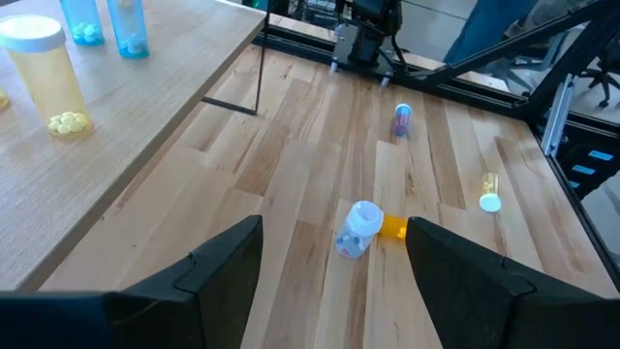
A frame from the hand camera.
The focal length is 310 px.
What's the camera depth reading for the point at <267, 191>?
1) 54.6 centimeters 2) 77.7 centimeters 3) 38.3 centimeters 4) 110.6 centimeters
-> 3
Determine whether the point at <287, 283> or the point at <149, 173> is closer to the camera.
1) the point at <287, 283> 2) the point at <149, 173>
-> 1
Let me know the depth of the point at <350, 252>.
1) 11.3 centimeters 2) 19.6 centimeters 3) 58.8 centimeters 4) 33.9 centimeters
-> 4
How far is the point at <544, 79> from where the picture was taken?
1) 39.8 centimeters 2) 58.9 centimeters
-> 2
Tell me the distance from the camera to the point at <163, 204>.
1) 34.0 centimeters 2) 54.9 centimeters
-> 1
